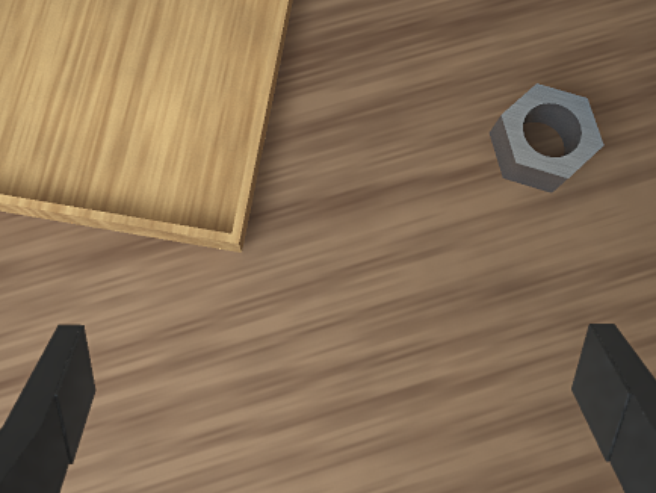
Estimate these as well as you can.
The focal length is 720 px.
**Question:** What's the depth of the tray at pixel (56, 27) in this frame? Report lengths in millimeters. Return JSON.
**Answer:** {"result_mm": 328}

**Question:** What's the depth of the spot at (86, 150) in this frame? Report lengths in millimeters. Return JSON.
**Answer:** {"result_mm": 315}

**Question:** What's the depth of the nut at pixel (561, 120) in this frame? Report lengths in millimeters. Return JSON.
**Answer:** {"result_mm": 320}

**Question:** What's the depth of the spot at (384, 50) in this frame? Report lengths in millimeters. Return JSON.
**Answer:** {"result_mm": 335}

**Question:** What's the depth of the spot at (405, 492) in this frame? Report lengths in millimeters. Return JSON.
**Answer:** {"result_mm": 290}

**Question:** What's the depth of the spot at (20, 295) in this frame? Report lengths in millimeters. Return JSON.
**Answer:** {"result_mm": 302}

